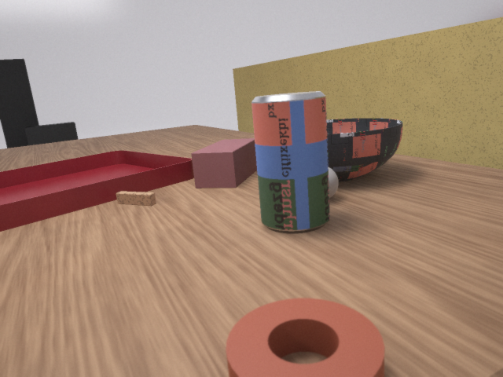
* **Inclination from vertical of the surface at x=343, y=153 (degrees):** 16
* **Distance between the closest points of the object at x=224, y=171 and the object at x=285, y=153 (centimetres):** 13.1
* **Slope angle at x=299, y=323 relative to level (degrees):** 90
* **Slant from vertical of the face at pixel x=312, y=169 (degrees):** 0
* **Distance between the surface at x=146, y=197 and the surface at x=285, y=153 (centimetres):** 21.9
